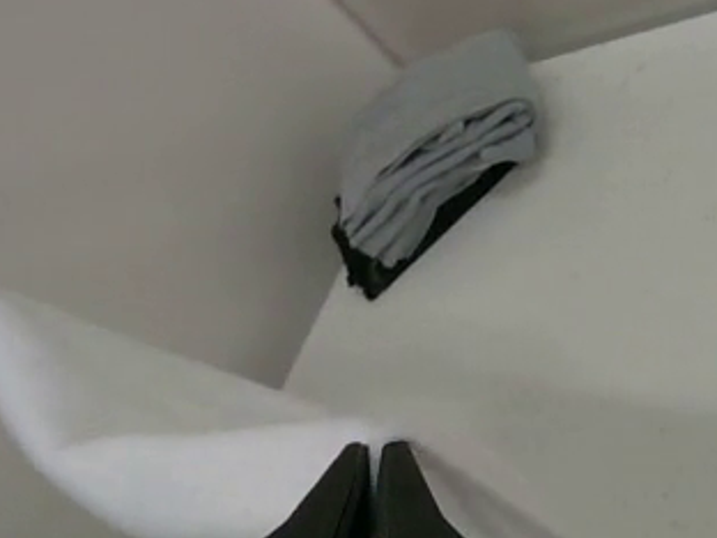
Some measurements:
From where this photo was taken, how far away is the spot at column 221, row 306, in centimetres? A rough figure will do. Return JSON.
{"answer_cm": 95}
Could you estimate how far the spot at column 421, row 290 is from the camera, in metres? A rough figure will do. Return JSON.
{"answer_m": 0.82}
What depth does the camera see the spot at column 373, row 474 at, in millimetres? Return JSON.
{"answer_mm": 133}
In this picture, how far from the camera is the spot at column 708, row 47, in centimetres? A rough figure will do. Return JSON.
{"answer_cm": 73}
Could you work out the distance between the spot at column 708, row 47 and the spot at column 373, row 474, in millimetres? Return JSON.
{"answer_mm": 687}
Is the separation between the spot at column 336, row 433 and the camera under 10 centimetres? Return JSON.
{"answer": false}
